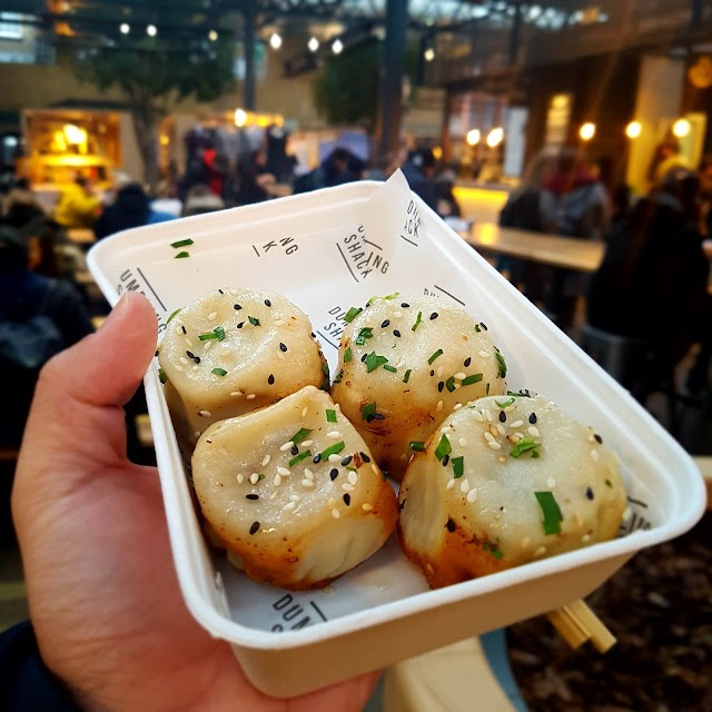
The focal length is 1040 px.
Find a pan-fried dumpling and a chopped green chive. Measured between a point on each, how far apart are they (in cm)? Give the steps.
Pan-fried dumpling: at (507, 490), depth ≈ 24.8 cm
Chopped green chive: at (550, 512), depth ≈ 24.2 cm
Offset across the image ≈ 1.0 cm
Depth offset = 24.8 - 24.2 = 0.6 cm
Straight-line distance = √(offset across the image² + depth offset²) = √(1.0² + 0.6²) = 1.2 cm
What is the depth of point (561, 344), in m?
0.274
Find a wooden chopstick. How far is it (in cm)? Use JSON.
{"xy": [581, 626], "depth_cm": 25.8}
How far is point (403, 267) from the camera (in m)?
0.312
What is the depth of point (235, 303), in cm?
28.9
